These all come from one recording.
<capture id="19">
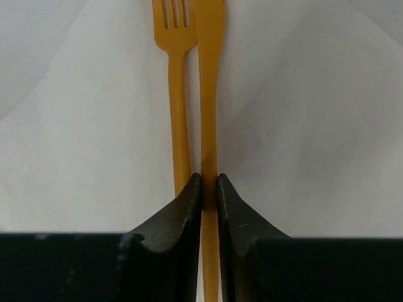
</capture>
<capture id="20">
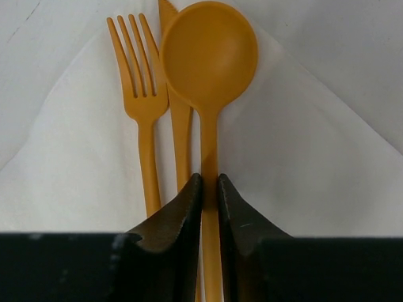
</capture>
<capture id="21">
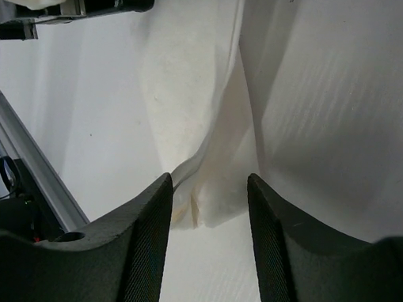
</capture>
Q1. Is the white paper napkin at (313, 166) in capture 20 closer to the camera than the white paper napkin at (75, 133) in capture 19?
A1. Yes.

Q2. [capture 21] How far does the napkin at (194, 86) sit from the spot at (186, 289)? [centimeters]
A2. 13.6 centimetres.

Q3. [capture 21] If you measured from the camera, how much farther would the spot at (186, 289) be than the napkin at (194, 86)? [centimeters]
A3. 3.6 centimetres.

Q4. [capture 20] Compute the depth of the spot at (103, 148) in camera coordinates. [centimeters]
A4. 16.1 centimetres.

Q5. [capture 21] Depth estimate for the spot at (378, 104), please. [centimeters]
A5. 11.7 centimetres.

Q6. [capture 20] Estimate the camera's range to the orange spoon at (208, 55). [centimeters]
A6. 13.2 centimetres.

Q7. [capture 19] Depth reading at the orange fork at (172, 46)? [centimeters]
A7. 14.4 centimetres.

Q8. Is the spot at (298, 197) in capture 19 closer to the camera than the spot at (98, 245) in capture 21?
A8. No.

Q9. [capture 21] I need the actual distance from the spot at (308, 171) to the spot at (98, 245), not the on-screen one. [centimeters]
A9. 10.3 centimetres.

